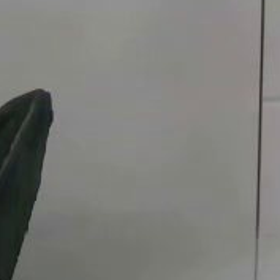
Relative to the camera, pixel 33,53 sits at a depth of 18.6 inches.
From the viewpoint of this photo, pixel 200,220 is 24.6 inches away.
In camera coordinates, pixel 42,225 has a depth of 25.8 inches.
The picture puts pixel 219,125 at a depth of 20.2 inches.
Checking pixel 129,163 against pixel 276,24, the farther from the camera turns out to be pixel 129,163.
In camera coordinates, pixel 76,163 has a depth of 22.5 inches.
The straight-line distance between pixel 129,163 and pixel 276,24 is 8.8 inches.
